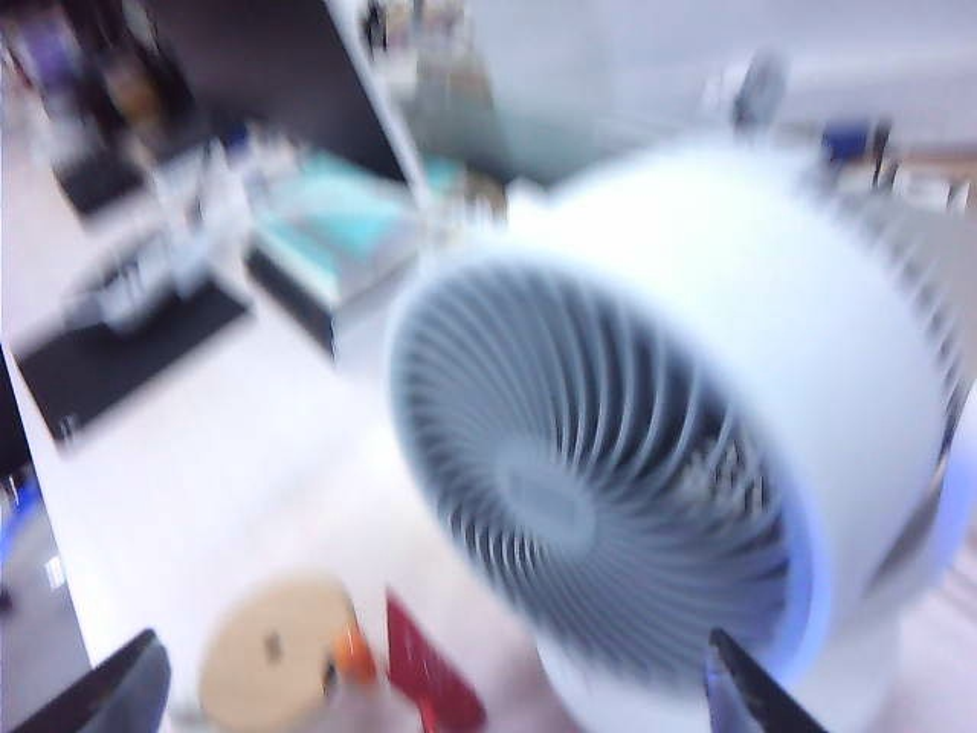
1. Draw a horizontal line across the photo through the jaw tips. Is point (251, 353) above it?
Yes.
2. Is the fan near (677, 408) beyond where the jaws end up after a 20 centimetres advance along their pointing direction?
No.
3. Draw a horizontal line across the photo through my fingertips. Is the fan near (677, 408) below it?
No.
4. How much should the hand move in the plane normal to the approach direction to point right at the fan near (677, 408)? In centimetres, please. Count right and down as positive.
(+5.8, +3.2)
